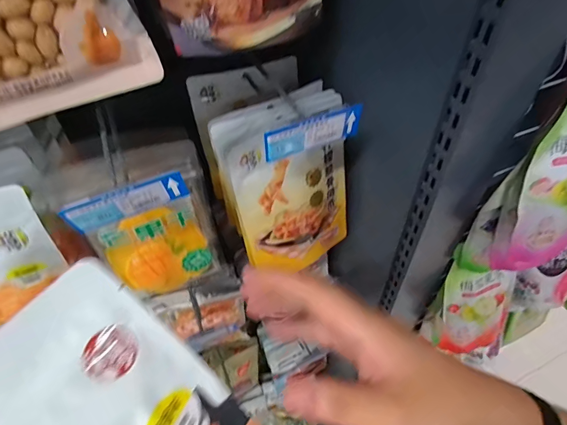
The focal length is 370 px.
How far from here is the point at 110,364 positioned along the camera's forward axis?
0.693 ft

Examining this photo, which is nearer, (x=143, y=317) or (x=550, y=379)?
(x=143, y=317)

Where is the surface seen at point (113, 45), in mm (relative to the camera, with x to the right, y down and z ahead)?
(-137, -135, 303)

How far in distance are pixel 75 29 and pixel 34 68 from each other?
4.4 centimetres

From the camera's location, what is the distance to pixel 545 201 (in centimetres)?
37.5

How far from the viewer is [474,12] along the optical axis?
271 millimetres

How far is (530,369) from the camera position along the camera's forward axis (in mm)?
1851

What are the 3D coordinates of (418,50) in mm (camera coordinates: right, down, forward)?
(121, -145, 335)

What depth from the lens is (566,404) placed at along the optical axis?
1760mm

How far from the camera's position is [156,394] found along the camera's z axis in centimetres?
22.0

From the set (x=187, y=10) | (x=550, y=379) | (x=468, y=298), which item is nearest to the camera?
(x=187, y=10)

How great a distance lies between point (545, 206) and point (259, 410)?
3.327 ft

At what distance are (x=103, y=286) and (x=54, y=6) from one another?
0.666 ft

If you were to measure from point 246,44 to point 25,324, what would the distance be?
0.937 ft

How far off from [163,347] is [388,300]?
16.43 inches

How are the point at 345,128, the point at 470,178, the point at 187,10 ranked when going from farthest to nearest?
the point at 470,178 > the point at 345,128 > the point at 187,10

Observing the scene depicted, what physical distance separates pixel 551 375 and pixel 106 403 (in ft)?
7.30

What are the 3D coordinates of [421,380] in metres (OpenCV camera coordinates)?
(0.083, 0.101, 0.224)

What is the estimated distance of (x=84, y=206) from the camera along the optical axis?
1.009 ft

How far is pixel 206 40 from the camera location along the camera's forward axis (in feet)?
1.14

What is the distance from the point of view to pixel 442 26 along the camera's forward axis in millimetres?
301

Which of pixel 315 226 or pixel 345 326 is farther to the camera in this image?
pixel 315 226

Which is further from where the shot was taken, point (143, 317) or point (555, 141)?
point (555, 141)
